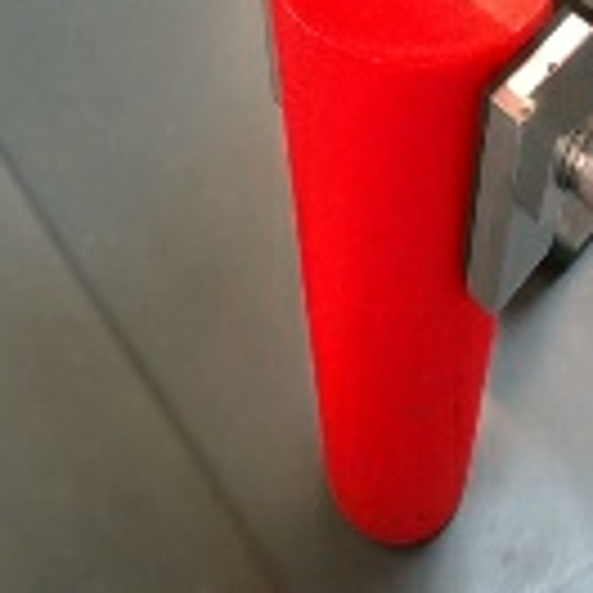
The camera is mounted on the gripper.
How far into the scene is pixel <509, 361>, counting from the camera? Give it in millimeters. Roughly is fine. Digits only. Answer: 252
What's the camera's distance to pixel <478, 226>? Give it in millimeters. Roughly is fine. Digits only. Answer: 130
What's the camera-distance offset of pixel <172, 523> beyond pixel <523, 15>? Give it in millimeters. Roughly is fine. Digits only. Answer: 102
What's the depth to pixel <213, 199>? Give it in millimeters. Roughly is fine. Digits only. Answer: 301
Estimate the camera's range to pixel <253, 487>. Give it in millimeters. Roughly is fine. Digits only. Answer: 243
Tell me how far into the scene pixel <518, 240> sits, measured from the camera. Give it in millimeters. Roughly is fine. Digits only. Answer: 126
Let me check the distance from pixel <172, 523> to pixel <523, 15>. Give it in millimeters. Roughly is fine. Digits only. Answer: 152
